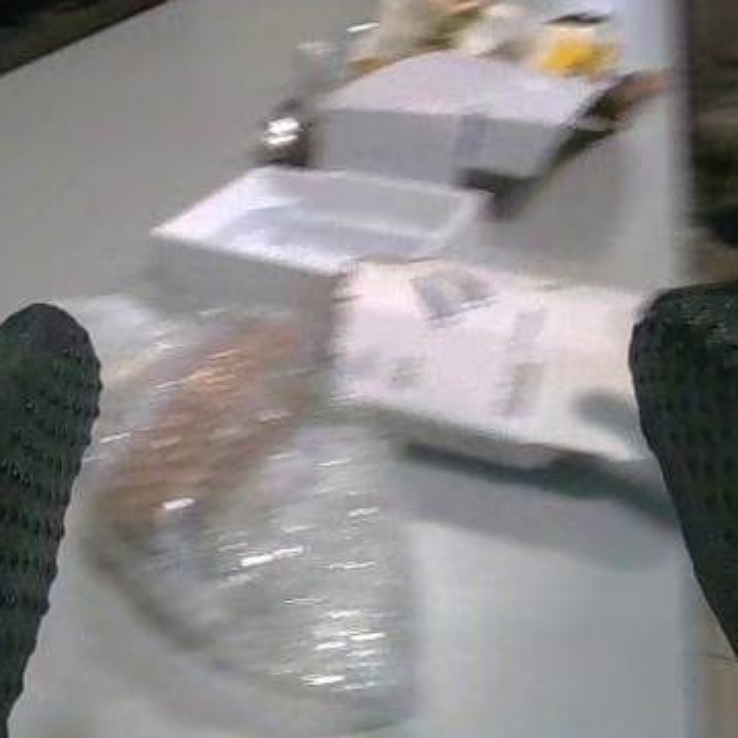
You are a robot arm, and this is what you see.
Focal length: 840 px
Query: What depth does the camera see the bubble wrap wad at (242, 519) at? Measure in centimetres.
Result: Around 26.2 centimetres.
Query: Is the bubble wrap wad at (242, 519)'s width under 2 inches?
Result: No.
